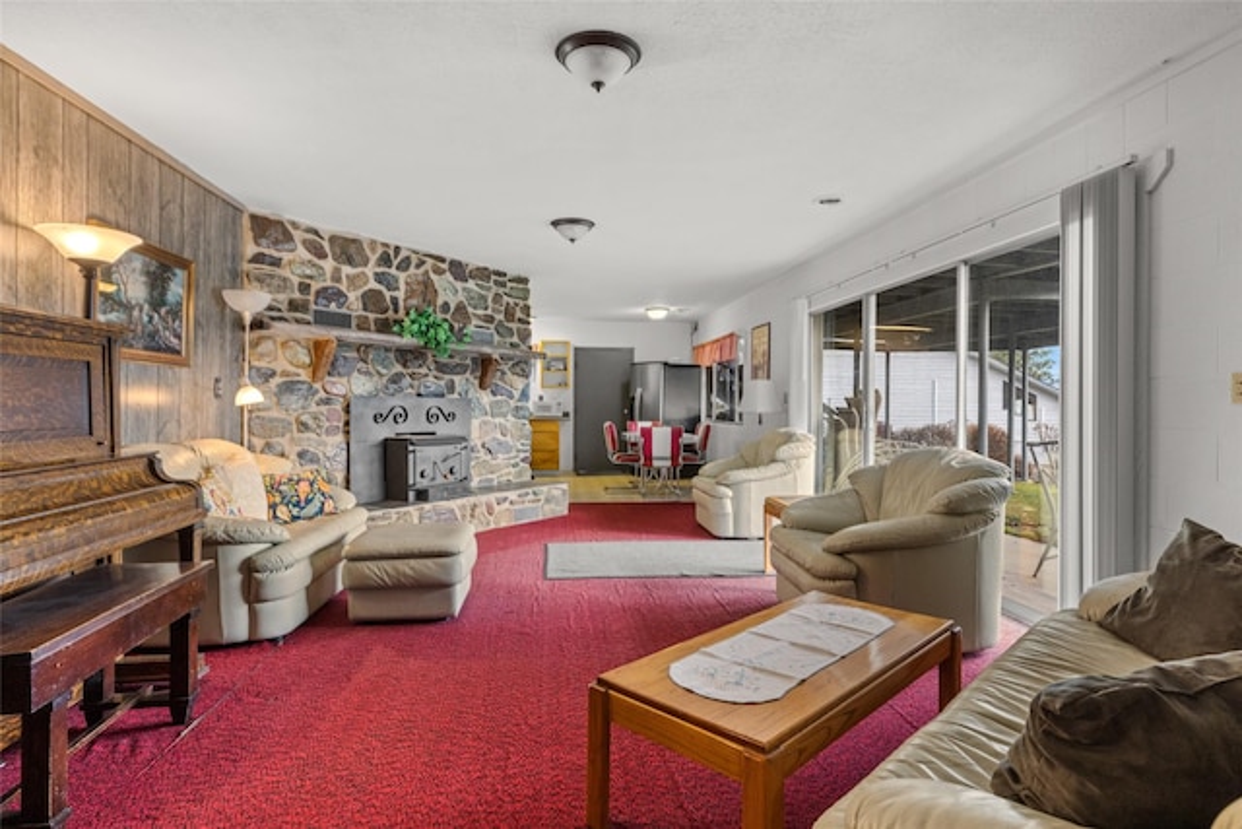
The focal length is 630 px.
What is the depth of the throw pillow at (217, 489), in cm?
319.0
